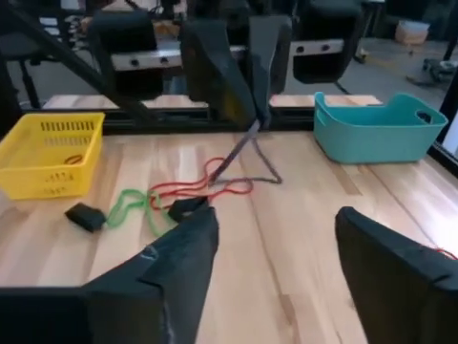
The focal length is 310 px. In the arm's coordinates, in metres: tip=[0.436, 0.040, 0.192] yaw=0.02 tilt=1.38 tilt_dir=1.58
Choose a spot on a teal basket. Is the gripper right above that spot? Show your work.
Teal basket: at (371, 134)
Going straight down, the gripper lands: below the image
Offset right in the image: about 0.180 m
Offset up in the image: about 0.355 m
Image right, in the arm's axes = (cos(yaw), sin(yaw)) = (cos(0.02), sin(0.02)) = (1.000, 0.020)
Image up, in the arm's axes = (-sin(yaw), cos(yaw)) = (-0.020, 1.000)
Move = offset right * image right + offset up * image up = 0.180 * (1.000, 0.020) + 0.355 * (-0.020, 1.000) = (0.173, 0.359) m
Target = tip + move = (0.436, 0.040) + (0.173, 0.359) = (0.609, 0.399) m
Length of the move = sqrt(0.173^2 + 0.359^2) = 0.399 m
Lined up (within 0.02 m)? 0.399 >= 0.02, so no
